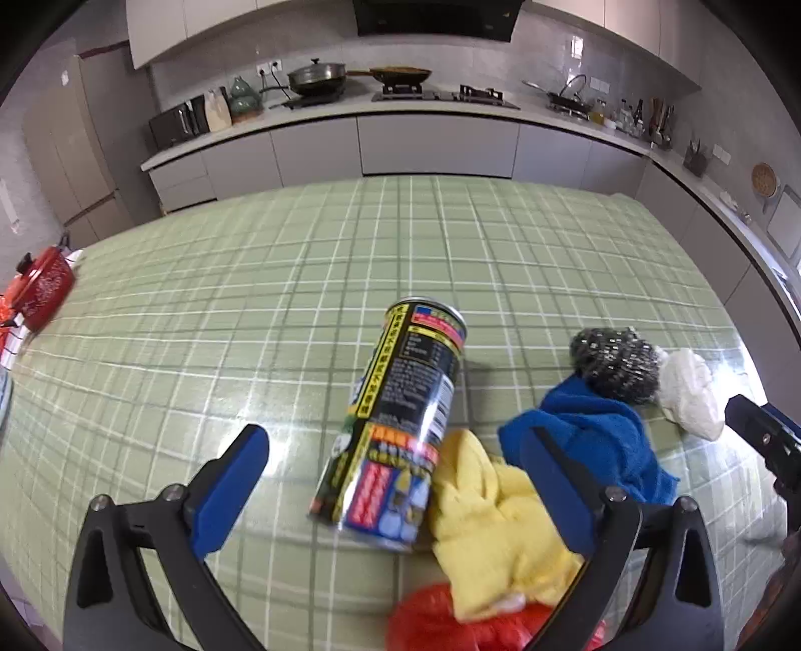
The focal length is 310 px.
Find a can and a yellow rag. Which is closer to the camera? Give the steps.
Can: pixel (401, 431), depth ~ 13.4 cm
Yellow rag: pixel (496, 531), depth ~ 10.5 cm
Compare the depths: 10.5 < 13.4
Answer: yellow rag
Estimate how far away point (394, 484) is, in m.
0.121
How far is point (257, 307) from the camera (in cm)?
25.3
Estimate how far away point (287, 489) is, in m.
0.162
